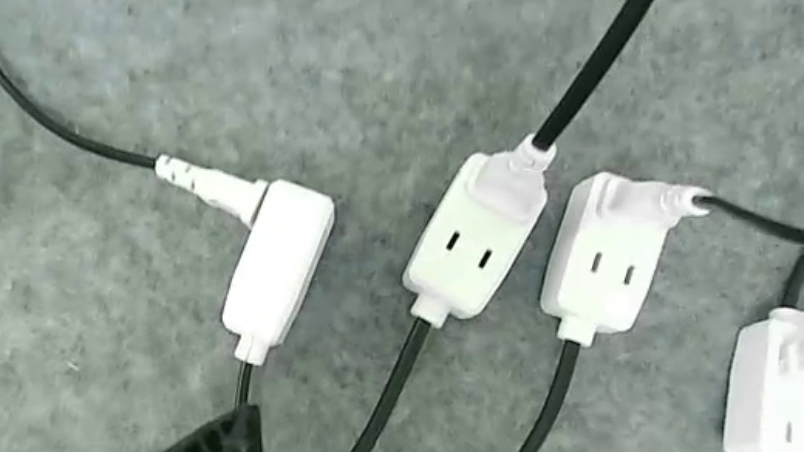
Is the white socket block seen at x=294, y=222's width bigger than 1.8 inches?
No.
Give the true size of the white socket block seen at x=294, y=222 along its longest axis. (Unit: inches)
2.2 inches.
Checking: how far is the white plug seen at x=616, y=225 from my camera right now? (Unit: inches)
9.2 inches.
